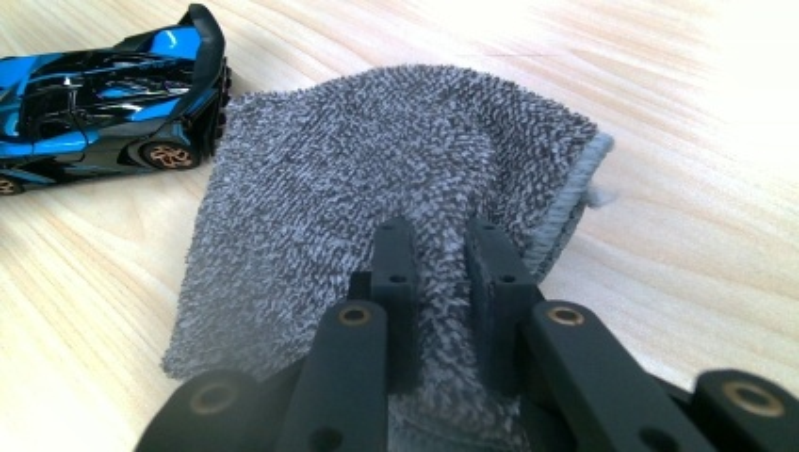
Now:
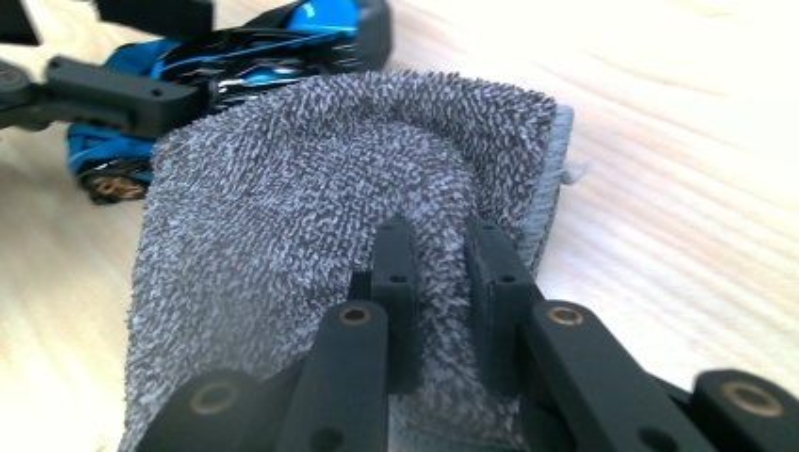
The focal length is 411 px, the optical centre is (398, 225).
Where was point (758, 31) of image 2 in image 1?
[520, 68]
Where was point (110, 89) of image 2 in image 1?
moved
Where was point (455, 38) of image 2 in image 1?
[299, 63]
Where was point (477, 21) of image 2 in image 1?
[319, 49]
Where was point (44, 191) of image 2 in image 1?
out of view
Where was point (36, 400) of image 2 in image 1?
out of view
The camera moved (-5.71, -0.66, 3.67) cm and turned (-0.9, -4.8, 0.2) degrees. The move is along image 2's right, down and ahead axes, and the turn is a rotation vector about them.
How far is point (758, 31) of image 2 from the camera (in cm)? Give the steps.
In image 1: (520, 68)
Lens distortion: small
With the camera's turn undone = (520, 68) rotated by (0.9, 4.8, -0.2) degrees = (559, 55)
Disparity in x = 559 - 758 = -199 px
Pixels from centre = 559 - 398 = 161 px
Depth = (focal length * move right - pixels from centre * move ahead) / disparity = (411 * (-5.71) - 161 * 3.67) / (-199) = (-2346.81 - 590.87) / (-199) = -2937.68 / (-199) = 14.8 cm
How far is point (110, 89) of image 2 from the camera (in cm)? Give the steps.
In image 1: it moved, so can't triangulate
Estimated depth ≈ 12.4 cm
